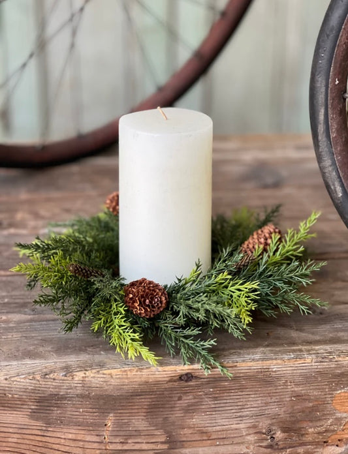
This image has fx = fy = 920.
The photo places the evergreen candle ring at a depth of 73 cm.
The z-distance from the camera to the brown pine cone at [145, 297] is 72 cm.
The real-world width of the brown pine cone at [145, 297] is close to 4 cm.
